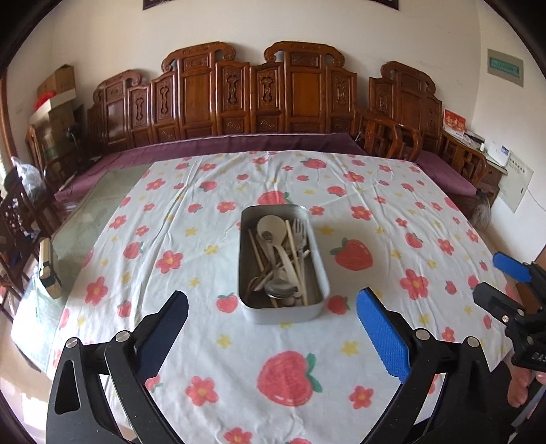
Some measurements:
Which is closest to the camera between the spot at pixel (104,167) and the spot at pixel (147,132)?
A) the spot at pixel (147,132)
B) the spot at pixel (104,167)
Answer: B)
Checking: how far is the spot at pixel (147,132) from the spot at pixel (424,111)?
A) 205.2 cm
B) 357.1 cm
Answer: A)
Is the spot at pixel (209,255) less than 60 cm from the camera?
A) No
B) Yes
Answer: B)
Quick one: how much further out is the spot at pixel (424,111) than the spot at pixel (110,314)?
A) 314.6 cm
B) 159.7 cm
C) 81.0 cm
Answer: C)
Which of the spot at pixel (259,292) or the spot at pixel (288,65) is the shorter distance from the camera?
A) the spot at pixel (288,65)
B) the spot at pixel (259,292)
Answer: B)
